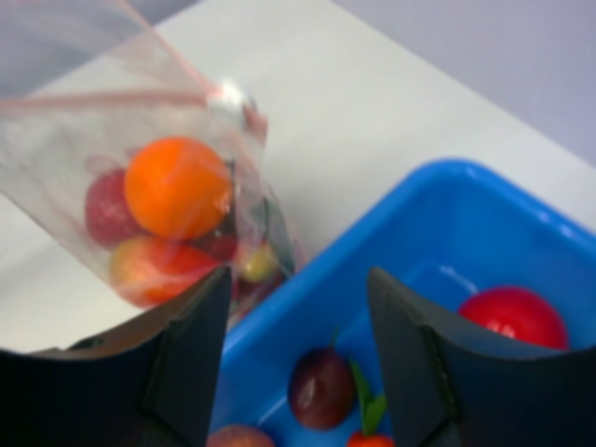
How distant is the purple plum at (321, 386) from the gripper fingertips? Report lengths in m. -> 0.178 m in a straight line.
